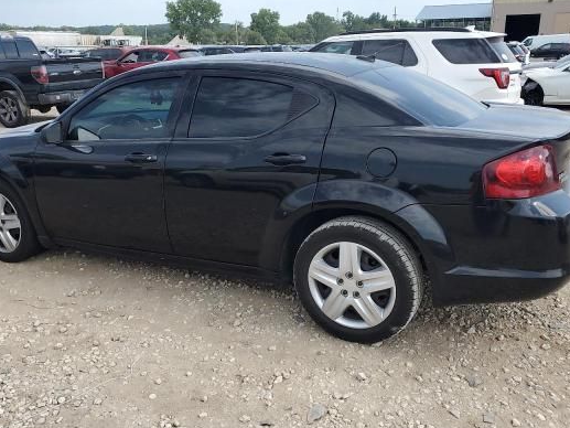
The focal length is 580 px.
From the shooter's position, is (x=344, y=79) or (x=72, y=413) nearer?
(x=72, y=413)

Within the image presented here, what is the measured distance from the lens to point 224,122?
355 cm

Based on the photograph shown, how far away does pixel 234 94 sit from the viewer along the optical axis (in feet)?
11.7

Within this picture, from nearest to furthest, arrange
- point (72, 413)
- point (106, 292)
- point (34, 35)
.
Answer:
point (72, 413) < point (106, 292) < point (34, 35)

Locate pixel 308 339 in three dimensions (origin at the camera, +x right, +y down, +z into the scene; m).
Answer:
(0.13, 0.73, 3.37)

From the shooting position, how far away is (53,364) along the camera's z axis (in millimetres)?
3161

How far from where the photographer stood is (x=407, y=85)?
11.8 feet

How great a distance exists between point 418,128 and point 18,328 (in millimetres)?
2663

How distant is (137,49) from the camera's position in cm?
1747

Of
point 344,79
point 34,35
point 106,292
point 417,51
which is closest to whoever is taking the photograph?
point 344,79

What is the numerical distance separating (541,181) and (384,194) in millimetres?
766

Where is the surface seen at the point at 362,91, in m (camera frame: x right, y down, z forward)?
(0.43, -0.69, 3.26)

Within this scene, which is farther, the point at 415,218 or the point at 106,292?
the point at 106,292

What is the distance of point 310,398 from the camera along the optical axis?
9.37 ft

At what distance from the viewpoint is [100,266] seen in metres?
4.46

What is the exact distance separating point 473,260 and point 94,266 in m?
2.87

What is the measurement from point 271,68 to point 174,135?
0.75 m

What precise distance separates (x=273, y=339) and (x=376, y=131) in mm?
1327

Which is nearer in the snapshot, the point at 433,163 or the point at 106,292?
the point at 433,163

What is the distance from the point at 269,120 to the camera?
3.42 metres

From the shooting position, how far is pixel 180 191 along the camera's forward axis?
3605mm

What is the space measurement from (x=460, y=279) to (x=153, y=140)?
207 centimetres

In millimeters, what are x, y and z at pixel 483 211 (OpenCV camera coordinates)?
(976, -14, 2864)
